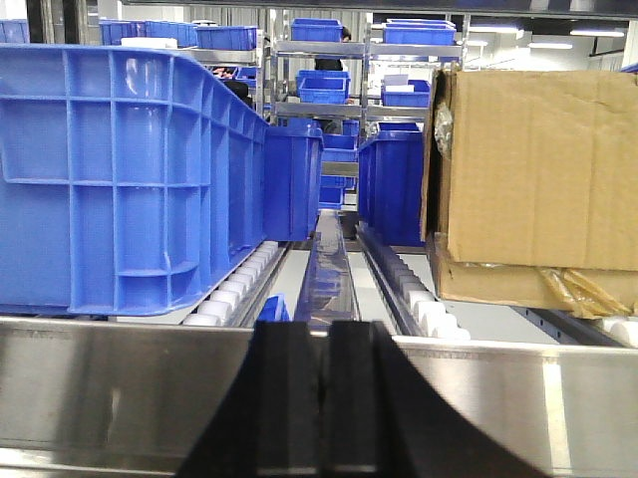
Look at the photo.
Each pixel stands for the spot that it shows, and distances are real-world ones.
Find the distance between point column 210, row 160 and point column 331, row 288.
5.2 inches
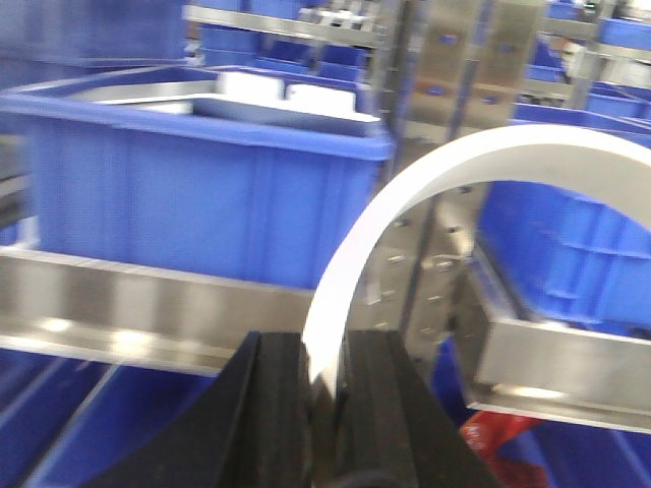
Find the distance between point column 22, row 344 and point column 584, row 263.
22.1 inches
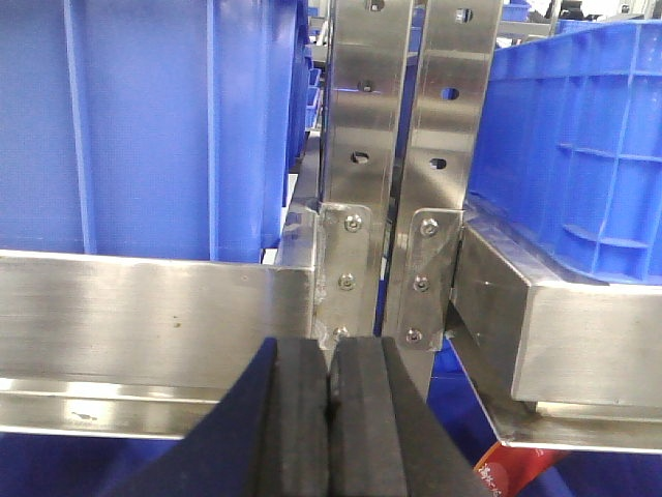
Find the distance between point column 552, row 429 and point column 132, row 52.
13.0 inches
